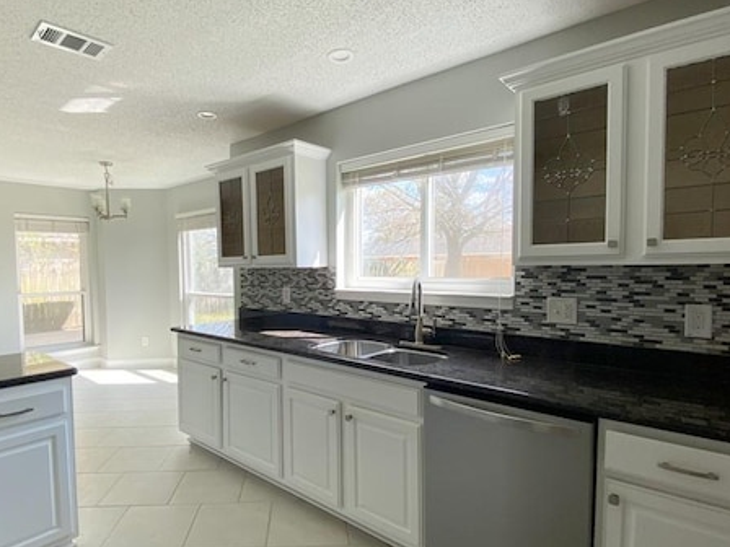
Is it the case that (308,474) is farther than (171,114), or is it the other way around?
(171,114)

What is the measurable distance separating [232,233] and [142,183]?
9.34 ft

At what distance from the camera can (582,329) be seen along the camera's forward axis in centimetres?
213

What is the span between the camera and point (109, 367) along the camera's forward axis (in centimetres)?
570

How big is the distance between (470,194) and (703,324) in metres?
1.23

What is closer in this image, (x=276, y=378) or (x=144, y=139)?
(x=276, y=378)

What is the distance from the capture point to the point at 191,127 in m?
3.37

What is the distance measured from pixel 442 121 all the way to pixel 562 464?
190 centimetres

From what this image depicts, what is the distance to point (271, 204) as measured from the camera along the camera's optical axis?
3.12 m

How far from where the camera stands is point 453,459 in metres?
1.76

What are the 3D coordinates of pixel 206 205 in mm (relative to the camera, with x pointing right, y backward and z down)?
(-2035, -5335, -850)

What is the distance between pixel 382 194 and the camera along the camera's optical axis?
3007 mm

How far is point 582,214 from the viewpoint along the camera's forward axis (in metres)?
1.89

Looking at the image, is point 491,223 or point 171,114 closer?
point 491,223

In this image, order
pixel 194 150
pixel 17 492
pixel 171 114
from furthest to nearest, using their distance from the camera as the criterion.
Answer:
pixel 194 150 > pixel 171 114 > pixel 17 492

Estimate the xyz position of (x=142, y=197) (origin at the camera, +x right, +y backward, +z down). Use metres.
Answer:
(-3.13, -5.81, -1.06)

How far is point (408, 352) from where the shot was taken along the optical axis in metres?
2.46

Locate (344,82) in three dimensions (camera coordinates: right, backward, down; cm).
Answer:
(-15, -271, -117)

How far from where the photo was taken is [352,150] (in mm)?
3060

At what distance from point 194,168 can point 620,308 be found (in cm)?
434

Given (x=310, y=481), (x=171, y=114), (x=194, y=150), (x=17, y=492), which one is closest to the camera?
(x=17, y=492)

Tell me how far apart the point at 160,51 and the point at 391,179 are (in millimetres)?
1518

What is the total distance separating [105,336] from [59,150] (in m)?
2.93
